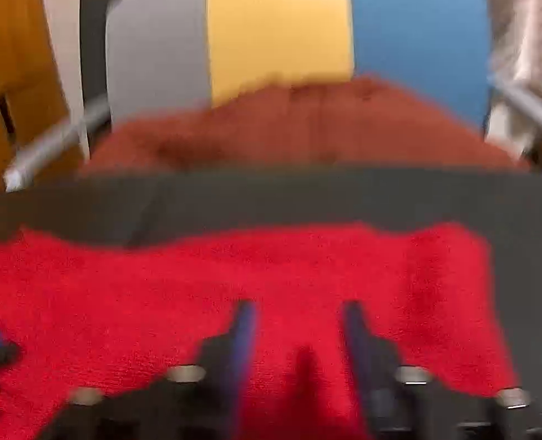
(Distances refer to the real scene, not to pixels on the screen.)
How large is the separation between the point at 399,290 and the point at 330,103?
0.403m

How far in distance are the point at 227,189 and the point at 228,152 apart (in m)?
0.160

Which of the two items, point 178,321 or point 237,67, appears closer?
point 178,321

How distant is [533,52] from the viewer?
30.24 inches

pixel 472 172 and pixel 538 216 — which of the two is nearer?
pixel 538 216

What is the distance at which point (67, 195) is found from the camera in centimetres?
46.5

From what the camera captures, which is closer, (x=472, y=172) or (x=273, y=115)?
(x=472, y=172)

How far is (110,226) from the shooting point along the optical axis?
371 mm

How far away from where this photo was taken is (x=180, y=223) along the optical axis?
1.151 feet

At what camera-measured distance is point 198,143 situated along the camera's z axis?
1.822 ft

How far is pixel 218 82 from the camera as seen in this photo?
2.256 feet

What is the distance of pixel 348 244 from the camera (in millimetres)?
248

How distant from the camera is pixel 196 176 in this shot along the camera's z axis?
425mm

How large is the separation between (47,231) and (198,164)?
26.2 cm

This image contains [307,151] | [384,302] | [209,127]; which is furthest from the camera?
[209,127]

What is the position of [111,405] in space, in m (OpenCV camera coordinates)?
(-0.039, 0.044, 0.067)

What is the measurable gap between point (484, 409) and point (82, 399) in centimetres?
9.8

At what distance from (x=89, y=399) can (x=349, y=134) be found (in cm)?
46.9

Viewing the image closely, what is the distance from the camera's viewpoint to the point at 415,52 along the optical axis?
58.3 centimetres

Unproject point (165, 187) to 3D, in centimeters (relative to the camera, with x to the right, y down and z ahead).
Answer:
(-13.4, -4.1, 41.8)

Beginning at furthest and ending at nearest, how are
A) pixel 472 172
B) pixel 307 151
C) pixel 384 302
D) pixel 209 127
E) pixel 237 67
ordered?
pixel 237 67 → pixel 209 127 → pixel 307 151 → pixel 472 172 → pixel 384 302

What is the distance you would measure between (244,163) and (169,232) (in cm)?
20.6

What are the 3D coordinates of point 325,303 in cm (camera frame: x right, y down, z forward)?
(3.4, 5.3, 21.1)
